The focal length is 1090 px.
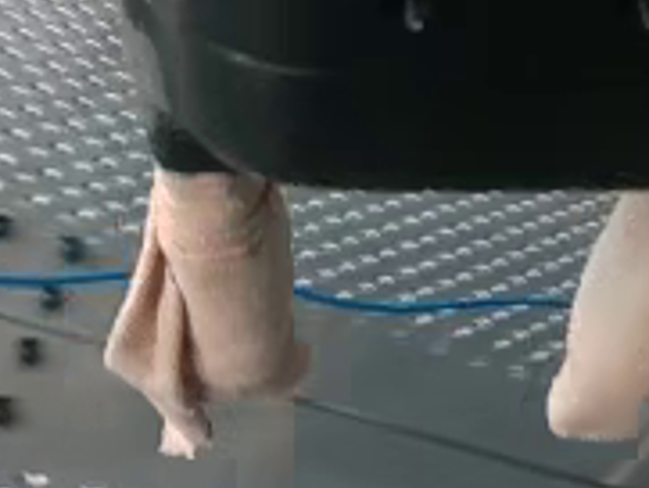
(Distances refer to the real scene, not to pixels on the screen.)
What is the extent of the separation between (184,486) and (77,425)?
4.5 cm

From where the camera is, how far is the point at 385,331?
48.5 cm

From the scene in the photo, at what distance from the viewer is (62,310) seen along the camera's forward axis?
0.433m

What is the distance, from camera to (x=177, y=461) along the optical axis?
39.7cm

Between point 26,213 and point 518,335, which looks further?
point 518,335

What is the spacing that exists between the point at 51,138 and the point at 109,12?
4.71 inches

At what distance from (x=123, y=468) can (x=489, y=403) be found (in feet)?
0.550

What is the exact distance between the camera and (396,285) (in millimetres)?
512

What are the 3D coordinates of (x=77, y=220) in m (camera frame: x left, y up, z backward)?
(0.106, 0.010, -0.475)

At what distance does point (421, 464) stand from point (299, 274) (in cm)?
10.9

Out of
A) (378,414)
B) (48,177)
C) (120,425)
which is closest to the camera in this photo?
(120,425)

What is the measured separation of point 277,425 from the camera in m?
0.425

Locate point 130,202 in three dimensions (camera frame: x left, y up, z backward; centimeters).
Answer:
(8.7, 1.8, -49.5)

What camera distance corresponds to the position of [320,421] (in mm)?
433

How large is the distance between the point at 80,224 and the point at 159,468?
0.418 ft

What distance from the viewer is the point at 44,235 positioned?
0.460 meters

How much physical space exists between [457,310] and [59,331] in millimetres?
187

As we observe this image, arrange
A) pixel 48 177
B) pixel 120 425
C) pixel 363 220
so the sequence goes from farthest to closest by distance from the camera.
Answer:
1. pixel 363 220
2. pixel 48 177
3. pixel 120 425

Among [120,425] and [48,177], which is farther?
[48,177]

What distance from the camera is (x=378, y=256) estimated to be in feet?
1.722

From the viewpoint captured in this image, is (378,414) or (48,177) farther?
(48,177)

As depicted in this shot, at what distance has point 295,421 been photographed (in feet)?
1.406

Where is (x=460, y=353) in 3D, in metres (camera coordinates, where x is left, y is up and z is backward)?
(-0.062, -0.050, -0.492)
